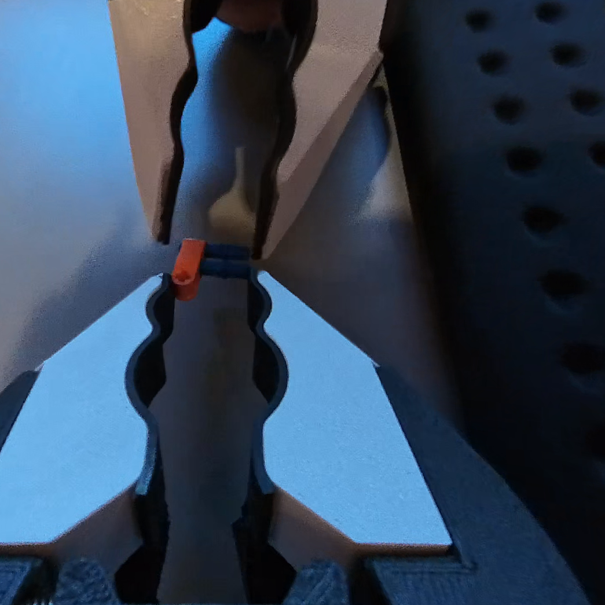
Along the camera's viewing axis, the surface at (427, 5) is 0.196m out.
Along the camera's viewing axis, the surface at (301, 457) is 0.076m out.
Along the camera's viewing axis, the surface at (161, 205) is 0.132m out.
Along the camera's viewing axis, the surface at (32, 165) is 0.189m out.
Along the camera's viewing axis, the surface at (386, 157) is 0.193m out.
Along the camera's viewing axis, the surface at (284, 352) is 0.100m out.
